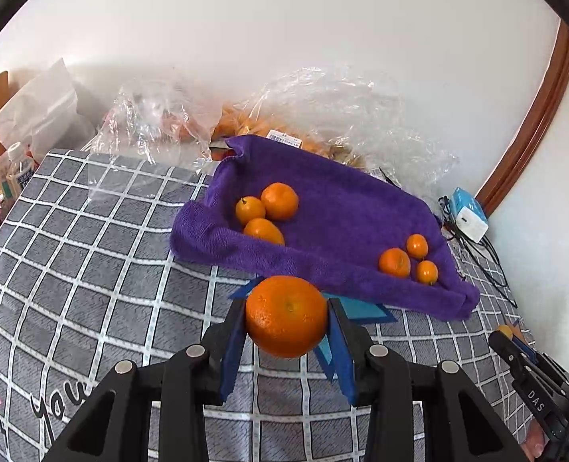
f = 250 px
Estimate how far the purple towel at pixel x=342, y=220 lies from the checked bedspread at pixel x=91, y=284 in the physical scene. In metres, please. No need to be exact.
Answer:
0.30 metres
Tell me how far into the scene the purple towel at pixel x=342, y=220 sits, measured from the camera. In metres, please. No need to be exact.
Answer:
0.32 metres
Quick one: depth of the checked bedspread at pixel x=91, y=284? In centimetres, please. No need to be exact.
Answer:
16 centimetres
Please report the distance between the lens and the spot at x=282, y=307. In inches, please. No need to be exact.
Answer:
4 inches
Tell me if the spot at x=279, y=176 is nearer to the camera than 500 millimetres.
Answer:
yes
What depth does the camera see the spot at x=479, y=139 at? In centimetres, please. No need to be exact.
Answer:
46 centimetres
